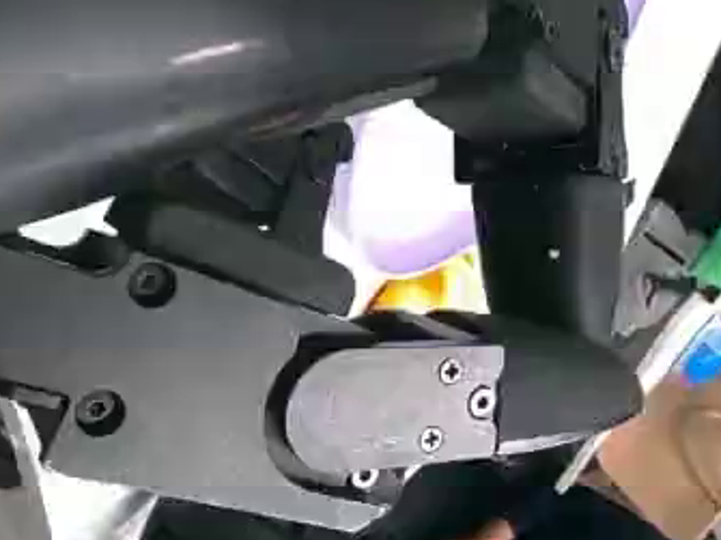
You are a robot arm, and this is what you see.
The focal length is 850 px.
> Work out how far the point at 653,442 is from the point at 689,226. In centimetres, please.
57.1 centimeters.
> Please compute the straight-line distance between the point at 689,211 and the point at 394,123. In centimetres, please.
80.2 centimeters.
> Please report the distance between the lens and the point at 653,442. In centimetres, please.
147.4 centimeters.
